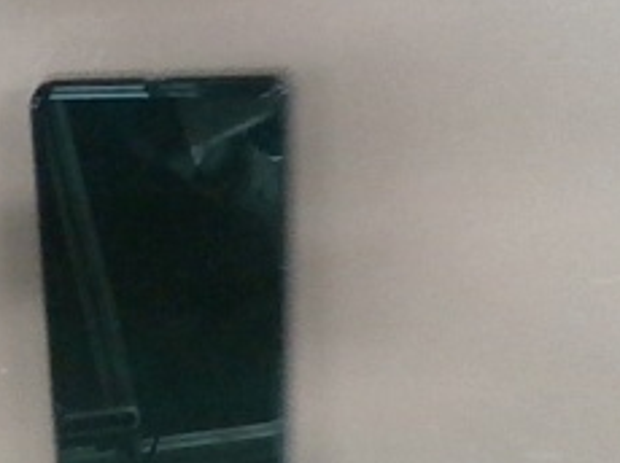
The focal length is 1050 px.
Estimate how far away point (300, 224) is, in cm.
31.1
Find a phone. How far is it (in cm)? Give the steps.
Pixel: (160, 173)
Edge pixels: (47, 320), (284, 320)
Size in pixels = 284 - 47 = 237 px
True size: about 7.0 cm
Distance from the camera = focal length * true size / size in pixels = 1050 * 7.0 / 237 = 31.0 cm
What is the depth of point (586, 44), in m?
0.292
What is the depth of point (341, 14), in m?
0.291
